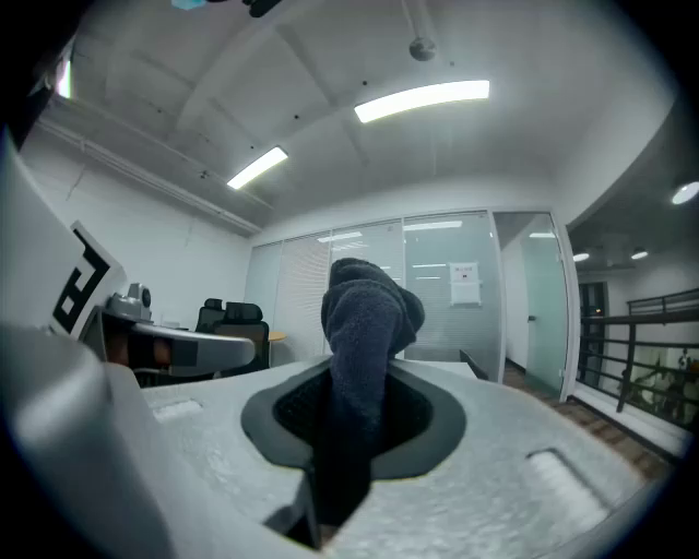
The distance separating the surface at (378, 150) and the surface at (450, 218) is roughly 177 cm.
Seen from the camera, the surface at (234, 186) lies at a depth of 221 cm.
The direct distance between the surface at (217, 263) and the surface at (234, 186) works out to 171 cm.
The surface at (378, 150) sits 250 cm from the camera.
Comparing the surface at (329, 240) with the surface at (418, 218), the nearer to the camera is the surface at (418, 218).
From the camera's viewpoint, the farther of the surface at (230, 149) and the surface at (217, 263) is the surface at (217, 263).
